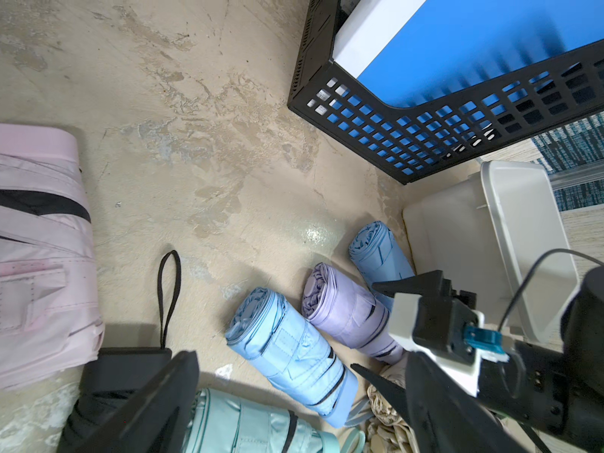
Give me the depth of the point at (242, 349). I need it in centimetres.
About 21.8 centimetres.
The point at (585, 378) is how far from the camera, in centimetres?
The point at (585, 378) sits about 16.2 centimetres away.
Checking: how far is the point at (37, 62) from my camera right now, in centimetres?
20.5 centimetres or so.
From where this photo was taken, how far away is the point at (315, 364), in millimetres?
It's 250 millimetres away.
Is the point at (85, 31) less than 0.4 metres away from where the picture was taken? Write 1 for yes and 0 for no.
1
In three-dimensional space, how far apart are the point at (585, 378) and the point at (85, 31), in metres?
I'd say 0.463 metres.
